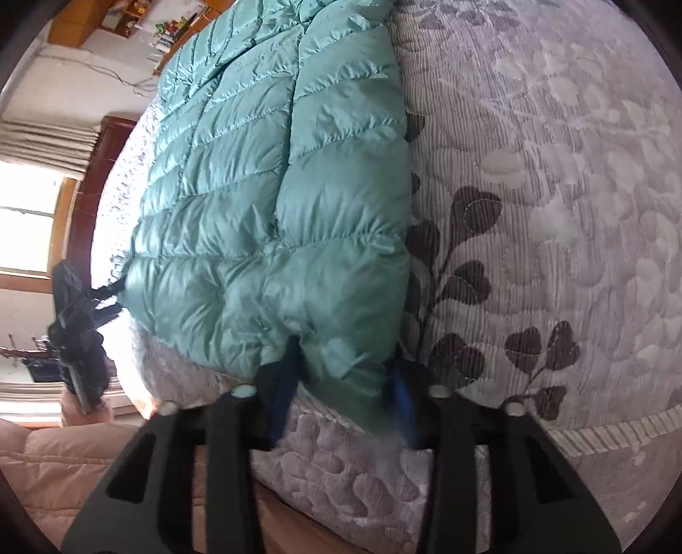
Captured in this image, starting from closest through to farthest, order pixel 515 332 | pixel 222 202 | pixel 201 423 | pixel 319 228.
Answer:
pixel 201 423 → pixel 515 332 → pixel 319 228 → pixel 222 202

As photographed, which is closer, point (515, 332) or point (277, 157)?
point (515, 332)

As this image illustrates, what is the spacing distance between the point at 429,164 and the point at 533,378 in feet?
0.339

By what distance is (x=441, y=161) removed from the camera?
10.3 cm

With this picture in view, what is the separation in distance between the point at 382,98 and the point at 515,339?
0.400ft

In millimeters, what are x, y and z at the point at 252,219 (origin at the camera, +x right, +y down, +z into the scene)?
(-47, -33, 134)

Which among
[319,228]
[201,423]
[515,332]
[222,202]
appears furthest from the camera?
[222,202]

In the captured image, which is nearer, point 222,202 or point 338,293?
point 338,293

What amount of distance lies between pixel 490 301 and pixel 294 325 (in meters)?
0.083

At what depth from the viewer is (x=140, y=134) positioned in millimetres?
402

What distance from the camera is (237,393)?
0.073 meters

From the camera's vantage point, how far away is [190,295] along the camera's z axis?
0.515 feet

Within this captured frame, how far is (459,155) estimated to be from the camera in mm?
99

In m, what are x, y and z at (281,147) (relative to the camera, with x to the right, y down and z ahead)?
(-0.032, -0.074, 0.130)

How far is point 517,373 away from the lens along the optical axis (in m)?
0.082

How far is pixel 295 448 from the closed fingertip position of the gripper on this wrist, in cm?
6.9

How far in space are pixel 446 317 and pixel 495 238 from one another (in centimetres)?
3.8

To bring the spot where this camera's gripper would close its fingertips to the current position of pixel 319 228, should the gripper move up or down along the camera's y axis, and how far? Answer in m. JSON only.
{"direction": "up", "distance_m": 0.059}

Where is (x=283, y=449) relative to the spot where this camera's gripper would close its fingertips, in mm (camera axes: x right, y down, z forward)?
(-36, 69, 7)

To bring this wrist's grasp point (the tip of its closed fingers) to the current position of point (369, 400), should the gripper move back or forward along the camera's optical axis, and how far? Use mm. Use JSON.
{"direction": "back", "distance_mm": 34}

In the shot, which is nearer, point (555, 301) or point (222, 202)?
point (555, 301)

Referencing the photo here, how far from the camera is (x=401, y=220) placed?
0.100 m

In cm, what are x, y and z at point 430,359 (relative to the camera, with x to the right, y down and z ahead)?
(3.9, 3.3, 10.3)

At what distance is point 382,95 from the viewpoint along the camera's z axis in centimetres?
10.2

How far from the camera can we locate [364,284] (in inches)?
3.73

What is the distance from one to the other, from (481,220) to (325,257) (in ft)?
0.220

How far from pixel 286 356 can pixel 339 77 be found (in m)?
0.141
